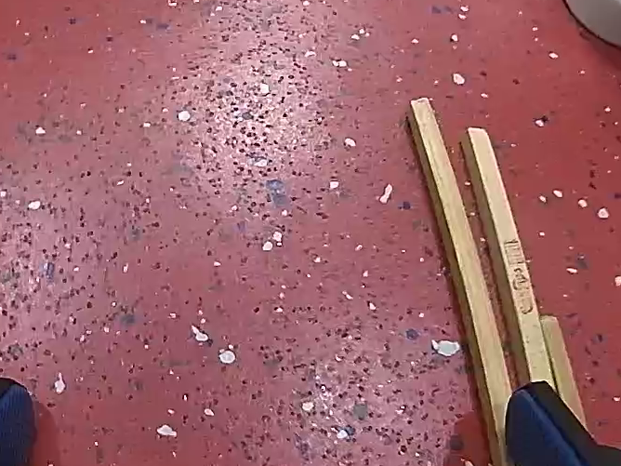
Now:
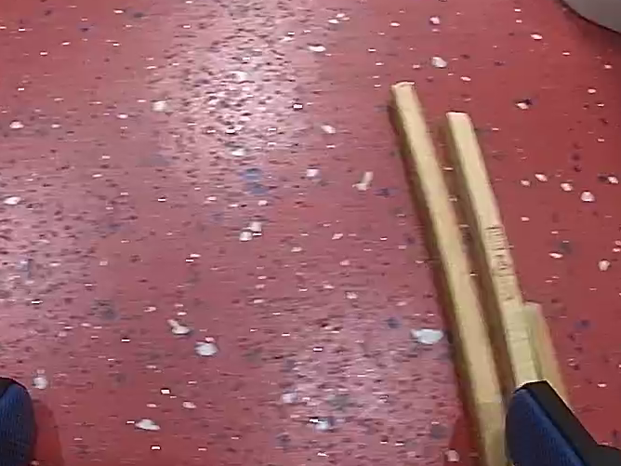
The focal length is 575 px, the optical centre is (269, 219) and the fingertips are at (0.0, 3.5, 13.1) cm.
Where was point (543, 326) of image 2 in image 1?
[560, 339]
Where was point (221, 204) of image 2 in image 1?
[244, 213]
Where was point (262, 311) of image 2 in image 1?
[283, 320]
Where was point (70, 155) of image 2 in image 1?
[93, 162]
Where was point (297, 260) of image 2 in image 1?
[318, 271]
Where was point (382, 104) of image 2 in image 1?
[402, 119]
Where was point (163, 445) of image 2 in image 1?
[181, 451]
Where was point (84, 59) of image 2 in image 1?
[108, 67]
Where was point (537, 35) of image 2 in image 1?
[554, 54]
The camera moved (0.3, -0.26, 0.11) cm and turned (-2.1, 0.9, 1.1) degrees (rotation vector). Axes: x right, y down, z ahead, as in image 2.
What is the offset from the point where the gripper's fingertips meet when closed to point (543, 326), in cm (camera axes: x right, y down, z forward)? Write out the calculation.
Same point in image 1: (560, 339)
Lens distortion: too large to triangulate
Estimated depth ≈ 12.8 cm
Right of the camera ≈ 6.7 cm
Down from the camera ≈ 2.6 cm
Offset = (right, down, depth) - fingertips = (6.7, 2.6, 12.8) - (0.0, 3.5, 13.1) = (6.7, -0.9, -0.3) cm
Would closing now pinch that exact spot? no
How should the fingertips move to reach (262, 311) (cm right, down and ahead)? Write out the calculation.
Same point in image 1: (283, 320)
Lens distortion: small
Without the rotation = (283, 320) rotated by (2.1, -0.9, -1.1) degrees = (276, 298)
Parallax in x = 276 - 262 = 14 px
Pixels from centre = 276 - 269 = 7 px
Depth = (focal length · move right - pixels from centre · move ahead) / parallax = (575 · 0.3 - 7 · 0.11) / 14 = (172.5 - 0.77) / 14 = 171.73 / 14 = 12.3 cm
Right of the camera = (x - centre x) · depth / focal length = (262 - 269) · 12.3 / 575 = -0.1 cm
Down from the camera = (y - centre y) · depth / focal length = (311 - 219) · 12.3 / 575 = 2.0 cm
Offset = (right, down, depth) - fingertips = (-0.1, 2.0, 12.3) - (0.0, 3.5, 13.1) = (-0.1, -1.5, -0.8) cm
Would closing now pinch that exact spot? maybe
